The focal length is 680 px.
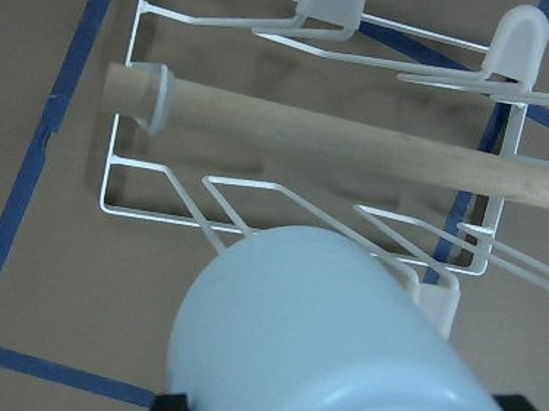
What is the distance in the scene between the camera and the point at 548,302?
441mm

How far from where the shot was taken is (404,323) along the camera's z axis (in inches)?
5.43

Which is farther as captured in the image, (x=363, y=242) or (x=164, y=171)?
(x=363, y=242)

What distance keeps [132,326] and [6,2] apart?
0.179 m

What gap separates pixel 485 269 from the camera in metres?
0.421

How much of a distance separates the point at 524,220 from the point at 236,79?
203mm

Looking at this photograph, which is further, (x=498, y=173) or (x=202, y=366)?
(x=498, y=173)

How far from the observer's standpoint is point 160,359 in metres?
0.383

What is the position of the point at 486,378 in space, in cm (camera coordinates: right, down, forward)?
(13.6, 11.1, 43.9)

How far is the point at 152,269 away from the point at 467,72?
212 mm

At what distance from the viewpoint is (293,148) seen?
0.650ft

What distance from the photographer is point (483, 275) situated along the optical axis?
42.4 centimetres

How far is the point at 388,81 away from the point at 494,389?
21.2 centimetres

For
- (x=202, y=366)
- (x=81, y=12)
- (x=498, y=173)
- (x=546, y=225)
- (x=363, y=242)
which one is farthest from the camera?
(x=546, y=225)

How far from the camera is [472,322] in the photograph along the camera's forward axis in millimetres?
429

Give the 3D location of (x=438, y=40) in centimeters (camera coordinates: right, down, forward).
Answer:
(9.4, -9.5, 38.6)

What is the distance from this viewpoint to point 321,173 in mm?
385

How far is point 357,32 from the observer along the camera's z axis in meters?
0.375

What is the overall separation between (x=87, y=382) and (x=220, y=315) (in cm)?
25.3

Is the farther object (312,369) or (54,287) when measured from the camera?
(54,287)

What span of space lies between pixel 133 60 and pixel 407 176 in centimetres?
19.0

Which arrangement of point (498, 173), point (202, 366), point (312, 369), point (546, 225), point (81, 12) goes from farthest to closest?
point (546, 225), point (81, 12), point (498, 173), point (202, 366), point (312, 369)

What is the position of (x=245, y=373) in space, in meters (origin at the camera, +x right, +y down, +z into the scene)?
(-0.005, 0.031, 0.129)
